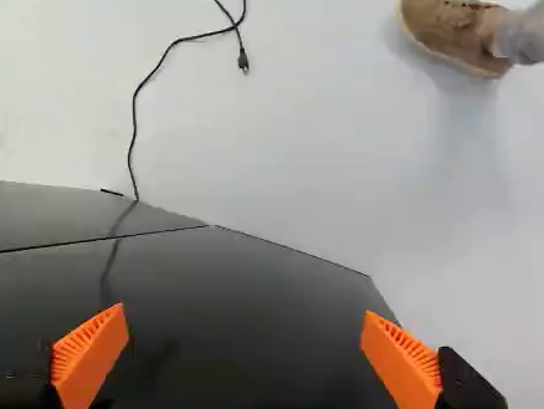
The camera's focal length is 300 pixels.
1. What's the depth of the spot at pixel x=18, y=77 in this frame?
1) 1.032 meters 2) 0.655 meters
1)
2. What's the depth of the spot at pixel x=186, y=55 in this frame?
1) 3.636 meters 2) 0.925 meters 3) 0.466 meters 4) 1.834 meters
2)
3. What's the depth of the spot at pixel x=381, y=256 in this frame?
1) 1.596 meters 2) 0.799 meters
2)
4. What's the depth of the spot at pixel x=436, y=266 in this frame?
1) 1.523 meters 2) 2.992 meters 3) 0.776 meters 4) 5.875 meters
3)
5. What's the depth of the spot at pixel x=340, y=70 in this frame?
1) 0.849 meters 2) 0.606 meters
1)
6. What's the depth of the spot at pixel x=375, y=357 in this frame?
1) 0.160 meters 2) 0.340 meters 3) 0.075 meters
1)
